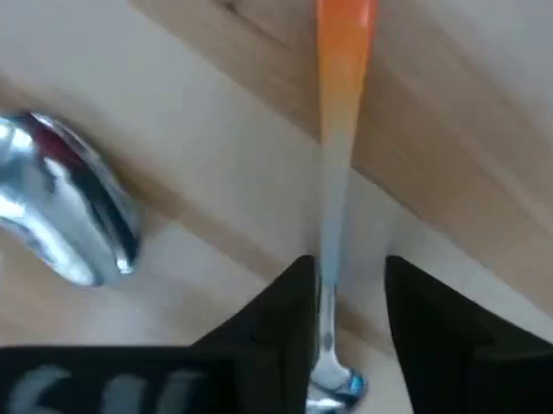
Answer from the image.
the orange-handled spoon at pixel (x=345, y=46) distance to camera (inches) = 3.4
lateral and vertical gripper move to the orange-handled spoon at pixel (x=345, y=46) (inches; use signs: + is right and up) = -0.2, +2.4
